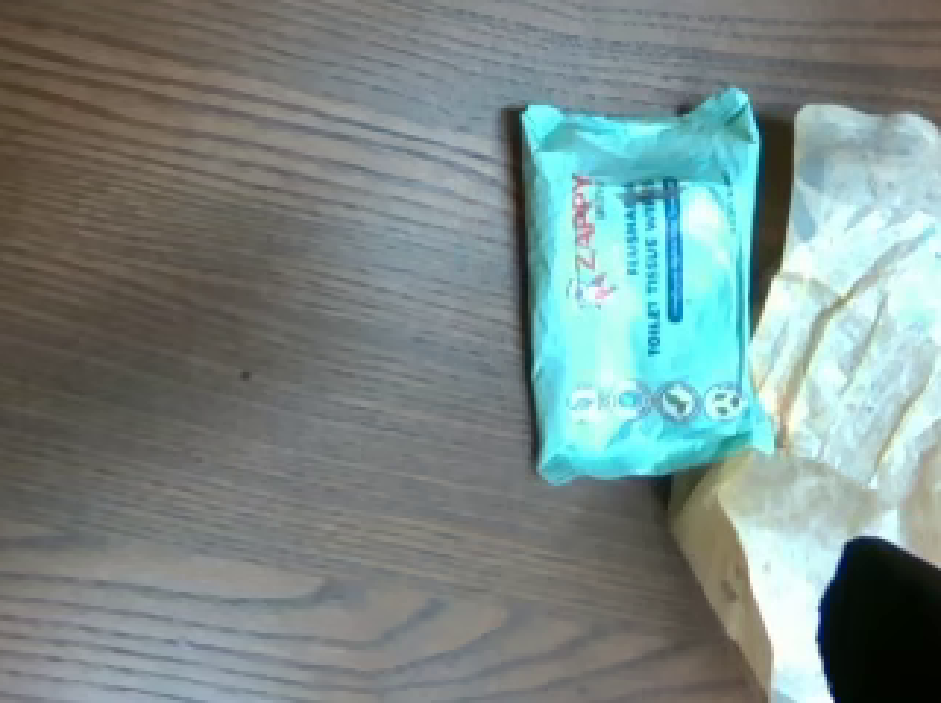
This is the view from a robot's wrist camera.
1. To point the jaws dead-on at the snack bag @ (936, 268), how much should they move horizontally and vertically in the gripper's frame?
The alignment correction needed for the snack bag @ (936, 268) in gripper coordinates is 7.1 in to the right and 2.6 in down.
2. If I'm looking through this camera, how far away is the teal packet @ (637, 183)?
I'd estimate 12.1 in.
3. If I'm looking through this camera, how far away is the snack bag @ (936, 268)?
I'd estimate 11.8 in.
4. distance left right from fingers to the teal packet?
Roughly 3.5 in to the right for the teal packet.
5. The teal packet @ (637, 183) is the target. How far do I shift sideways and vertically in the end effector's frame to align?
The in-plane displacement from the gripper axis to the teal packet @ (637, 183) amounts to 3.5 in to the right and 1.8 in down.
